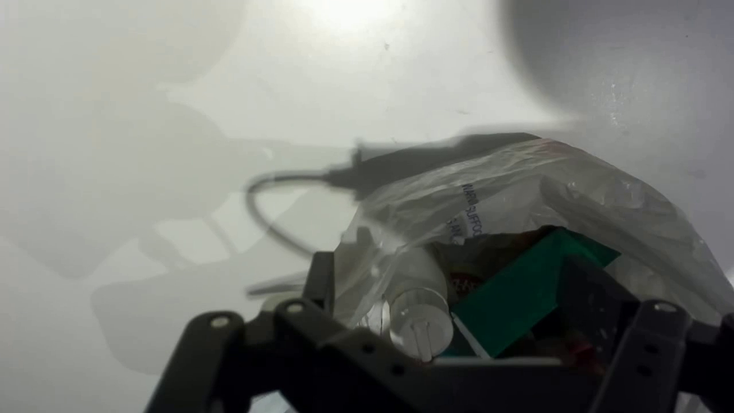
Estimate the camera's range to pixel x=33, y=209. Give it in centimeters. 33.1
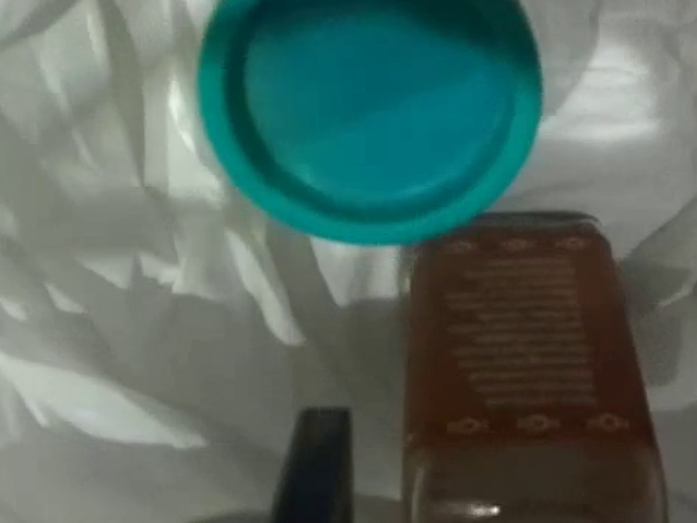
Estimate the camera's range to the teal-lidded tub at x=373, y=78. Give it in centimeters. 16.1
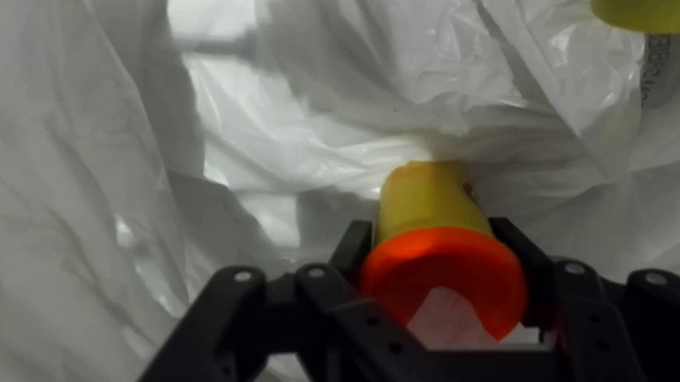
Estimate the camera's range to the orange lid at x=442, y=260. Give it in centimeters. 12.8
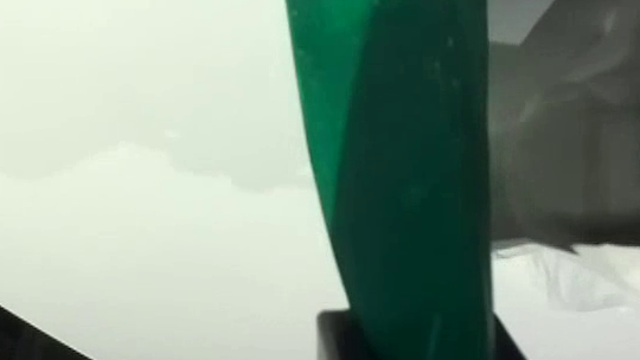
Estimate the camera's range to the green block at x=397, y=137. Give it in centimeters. 14.5
